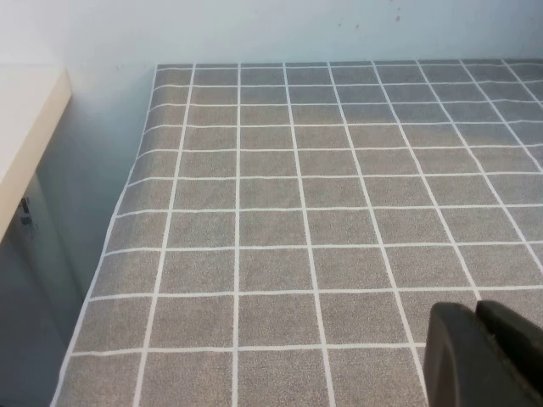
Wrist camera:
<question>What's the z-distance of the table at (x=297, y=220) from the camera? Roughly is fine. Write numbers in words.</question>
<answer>thirty-seven centimetres</answer>
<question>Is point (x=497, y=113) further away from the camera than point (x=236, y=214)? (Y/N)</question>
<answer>Y</answer>
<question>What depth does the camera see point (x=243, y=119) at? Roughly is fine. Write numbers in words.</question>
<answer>forty-eight centimetres</answer>
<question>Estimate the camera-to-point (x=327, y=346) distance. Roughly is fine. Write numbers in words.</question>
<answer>twenty-nine centimetres</answer>
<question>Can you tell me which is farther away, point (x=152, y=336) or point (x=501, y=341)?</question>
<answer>point (x=152, y=336)</answer>
